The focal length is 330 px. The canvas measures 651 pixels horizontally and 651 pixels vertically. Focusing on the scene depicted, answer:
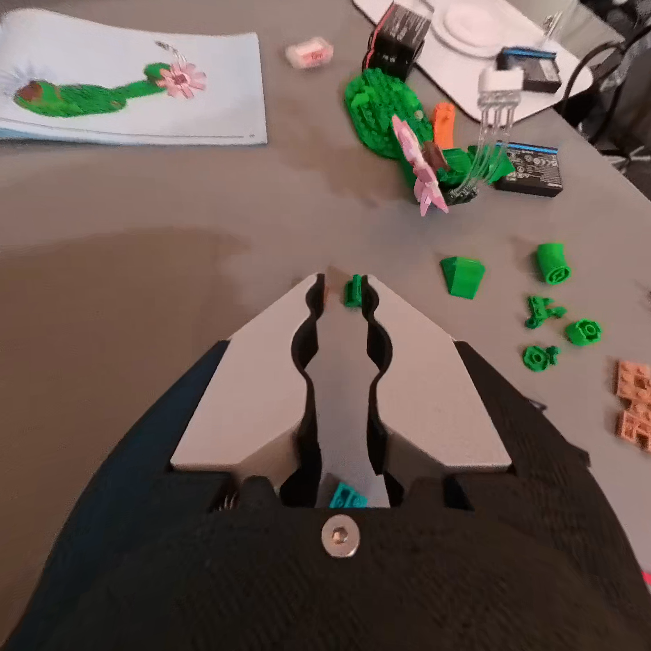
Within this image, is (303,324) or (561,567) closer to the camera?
(561,567)

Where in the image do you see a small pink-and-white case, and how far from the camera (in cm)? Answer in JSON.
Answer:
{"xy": [309, 53], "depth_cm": 26.8}

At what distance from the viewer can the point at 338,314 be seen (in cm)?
20.2

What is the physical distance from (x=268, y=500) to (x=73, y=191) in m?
0.246

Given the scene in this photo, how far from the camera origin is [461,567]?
4.8 cm

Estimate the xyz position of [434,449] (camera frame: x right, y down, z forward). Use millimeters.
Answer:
(22, 25, 67)

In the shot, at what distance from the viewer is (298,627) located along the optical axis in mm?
44

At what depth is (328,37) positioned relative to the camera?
11.53 inches

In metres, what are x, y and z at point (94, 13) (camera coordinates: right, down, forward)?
(-0.193, -0.264, 0.275)

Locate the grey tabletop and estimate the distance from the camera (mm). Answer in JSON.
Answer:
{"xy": [120, 211], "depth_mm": 214}

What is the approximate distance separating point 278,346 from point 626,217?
31.1cm

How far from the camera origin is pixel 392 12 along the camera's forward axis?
270 millimetres

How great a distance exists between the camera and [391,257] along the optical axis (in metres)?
0.219

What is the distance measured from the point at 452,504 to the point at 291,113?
28.4 cm

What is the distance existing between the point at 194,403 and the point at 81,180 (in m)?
0.220

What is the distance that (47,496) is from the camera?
162 mm

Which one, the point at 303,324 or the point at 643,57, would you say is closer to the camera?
the point at 303,324

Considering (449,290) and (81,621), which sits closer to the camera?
(81,621)

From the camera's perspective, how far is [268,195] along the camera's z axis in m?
0.227
